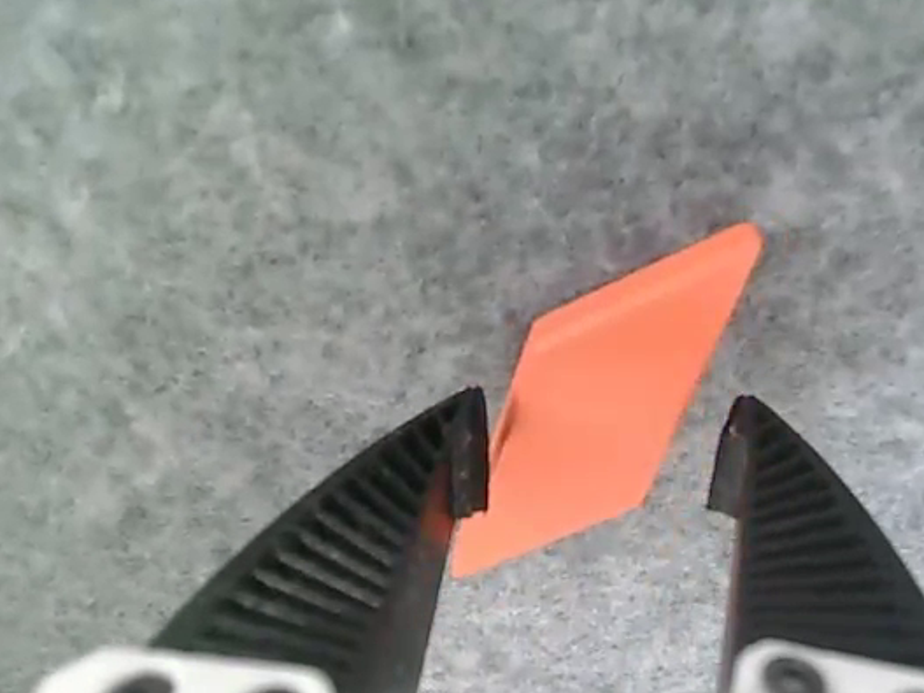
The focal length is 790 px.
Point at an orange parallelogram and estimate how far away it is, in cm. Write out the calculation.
Pixel: (612, 364)
Endpoints: (519, 360), (674, 433)
Apparent size = √((674 − 519)² + (433 − 360)²) = 171 px
True size ≈ 2.8 cm
Distance = focal length × true size / apparent size = 790 × 2.8 / 171 = 12.9 cm
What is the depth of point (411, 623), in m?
0.091
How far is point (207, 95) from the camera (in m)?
0.109
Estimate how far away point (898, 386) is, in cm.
13.3
